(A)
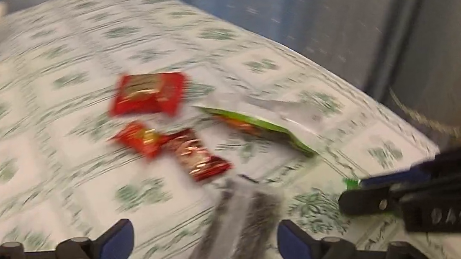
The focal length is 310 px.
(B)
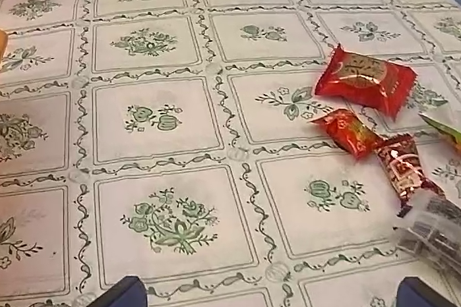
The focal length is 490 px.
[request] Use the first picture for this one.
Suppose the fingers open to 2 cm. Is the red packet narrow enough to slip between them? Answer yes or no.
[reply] No
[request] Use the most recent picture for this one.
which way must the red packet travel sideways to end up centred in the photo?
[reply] left
